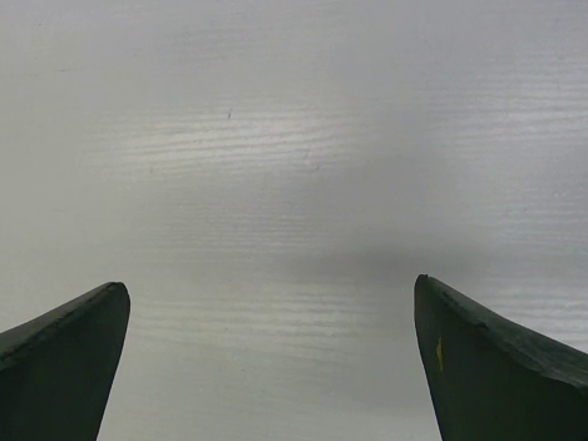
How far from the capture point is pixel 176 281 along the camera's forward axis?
252mm

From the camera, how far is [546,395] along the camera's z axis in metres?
0.074

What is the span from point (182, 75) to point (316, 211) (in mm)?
92

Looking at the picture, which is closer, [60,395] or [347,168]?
[60,395]

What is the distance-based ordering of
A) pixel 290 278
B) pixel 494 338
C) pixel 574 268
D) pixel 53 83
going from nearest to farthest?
pixel 494 338
pixel 574 268
pixel 290 278
pixel 53 83

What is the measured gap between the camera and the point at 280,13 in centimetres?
22.4

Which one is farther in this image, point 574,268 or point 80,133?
point 80,133

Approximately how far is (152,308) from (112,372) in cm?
12.7

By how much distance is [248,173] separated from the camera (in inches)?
9.28

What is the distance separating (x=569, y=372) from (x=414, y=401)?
162 mm

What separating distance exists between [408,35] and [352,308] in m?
0.123

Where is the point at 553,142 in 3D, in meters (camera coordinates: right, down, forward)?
(0.105, -0.032, 0.201)

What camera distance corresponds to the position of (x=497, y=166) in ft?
0.681

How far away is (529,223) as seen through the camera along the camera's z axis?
20.7 cm

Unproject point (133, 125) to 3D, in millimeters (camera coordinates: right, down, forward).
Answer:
(-81, -48, 248)

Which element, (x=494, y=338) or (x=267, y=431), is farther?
(x=267, y=431)

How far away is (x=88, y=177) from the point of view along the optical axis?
10.17 inches

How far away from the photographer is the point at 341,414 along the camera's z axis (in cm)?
23.7

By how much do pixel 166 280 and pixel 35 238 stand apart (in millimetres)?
82

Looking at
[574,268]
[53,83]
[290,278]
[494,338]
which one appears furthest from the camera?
[53,83]

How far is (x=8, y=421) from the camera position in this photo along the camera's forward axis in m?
0.084

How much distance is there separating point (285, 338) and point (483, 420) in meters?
0.150

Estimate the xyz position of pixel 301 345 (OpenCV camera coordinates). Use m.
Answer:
(0.004, 0.060, 0.239)
